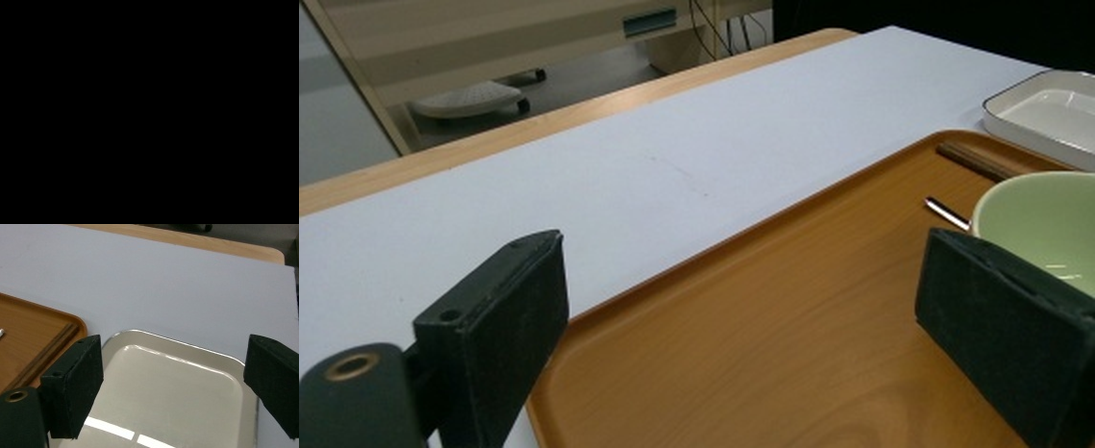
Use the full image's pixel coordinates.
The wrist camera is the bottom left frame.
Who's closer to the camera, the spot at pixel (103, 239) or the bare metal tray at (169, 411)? I'd say the bare metal tray at (169, 411).
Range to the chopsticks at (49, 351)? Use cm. The depth is 22.0 centimetres.
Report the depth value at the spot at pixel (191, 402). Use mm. I'd say 188 millimetres.
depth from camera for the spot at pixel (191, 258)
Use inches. The spot at pixel (191, 258) sits about 13.5 inches away.
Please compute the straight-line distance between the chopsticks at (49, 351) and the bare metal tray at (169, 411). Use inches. Looks like 5.4 inches.
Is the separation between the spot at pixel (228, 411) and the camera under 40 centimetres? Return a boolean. true
